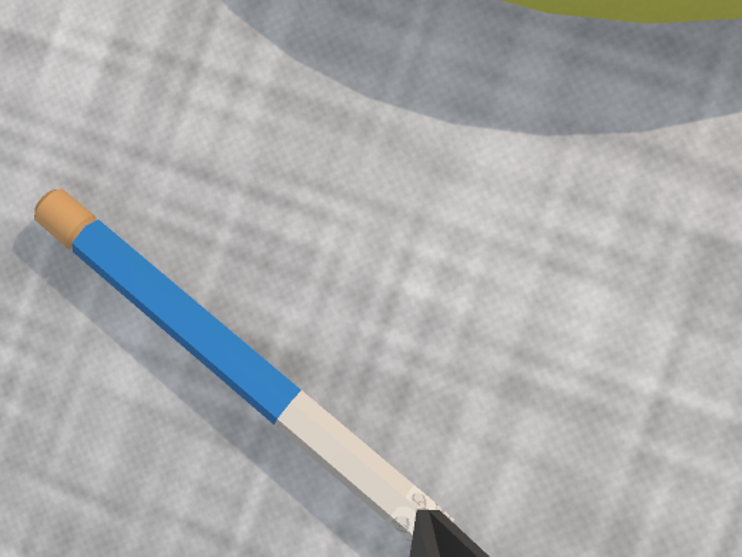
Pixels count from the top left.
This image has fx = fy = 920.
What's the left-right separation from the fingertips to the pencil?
Right 0.8 cm.
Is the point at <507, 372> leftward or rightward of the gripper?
Right.
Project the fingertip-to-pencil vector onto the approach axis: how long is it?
3.3 cm.
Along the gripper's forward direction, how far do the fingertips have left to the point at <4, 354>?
4.5 cm.
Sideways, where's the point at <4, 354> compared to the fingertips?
Left 3.4 cm.
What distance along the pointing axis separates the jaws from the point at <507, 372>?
3.0 cm.
